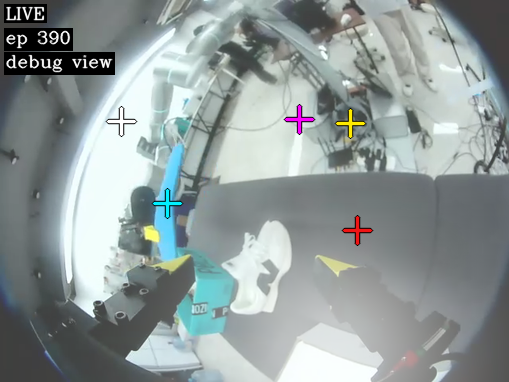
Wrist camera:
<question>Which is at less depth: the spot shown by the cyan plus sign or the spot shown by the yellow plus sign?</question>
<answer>spot shown by the cyan plus sign</answer>
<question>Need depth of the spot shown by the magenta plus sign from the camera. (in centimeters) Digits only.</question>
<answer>169.2</answer>
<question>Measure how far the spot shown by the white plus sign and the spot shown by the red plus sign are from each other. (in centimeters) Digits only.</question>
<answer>367.7</answer>
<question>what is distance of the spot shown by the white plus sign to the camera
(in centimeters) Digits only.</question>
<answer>221.2</answer>
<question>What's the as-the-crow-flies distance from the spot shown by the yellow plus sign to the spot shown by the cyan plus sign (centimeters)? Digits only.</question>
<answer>126.9</answer>
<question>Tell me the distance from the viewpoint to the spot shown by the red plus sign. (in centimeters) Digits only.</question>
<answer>32.6</answer>
